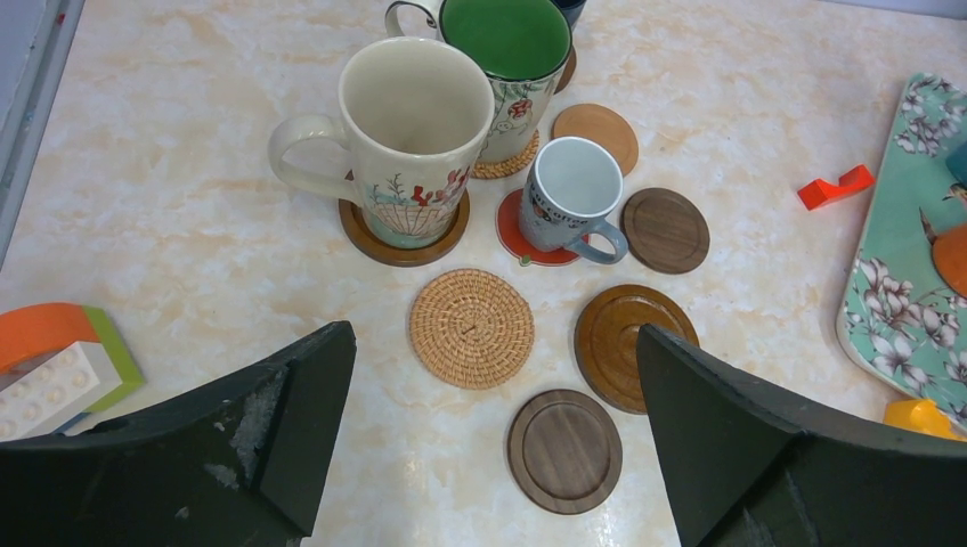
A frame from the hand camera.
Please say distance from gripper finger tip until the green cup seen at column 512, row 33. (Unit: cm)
33
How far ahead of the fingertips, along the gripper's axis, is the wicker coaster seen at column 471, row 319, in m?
0.15
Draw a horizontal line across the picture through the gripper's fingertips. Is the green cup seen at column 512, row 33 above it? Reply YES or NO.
YES
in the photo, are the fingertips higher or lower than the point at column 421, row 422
higher
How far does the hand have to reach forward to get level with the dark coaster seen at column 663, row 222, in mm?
257
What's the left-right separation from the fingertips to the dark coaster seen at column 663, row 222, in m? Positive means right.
+0.16
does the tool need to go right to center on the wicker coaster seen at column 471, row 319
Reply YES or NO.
NO
